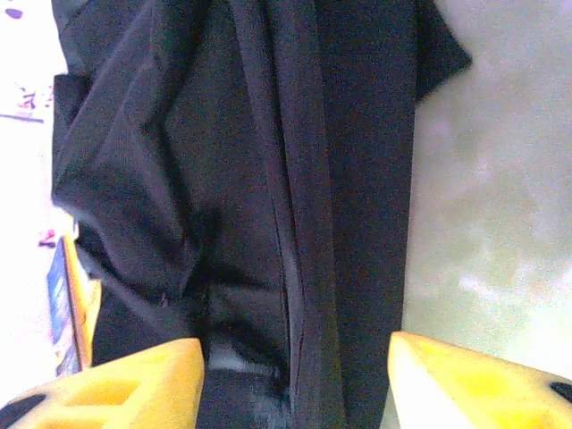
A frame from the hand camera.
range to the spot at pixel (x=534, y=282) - 121 mm
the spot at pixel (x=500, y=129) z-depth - 126 mm
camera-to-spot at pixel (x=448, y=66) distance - 137 mm
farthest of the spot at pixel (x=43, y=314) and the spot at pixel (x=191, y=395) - the spot at pixel (x=43, y=314)
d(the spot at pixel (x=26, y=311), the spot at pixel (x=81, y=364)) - 241 mm
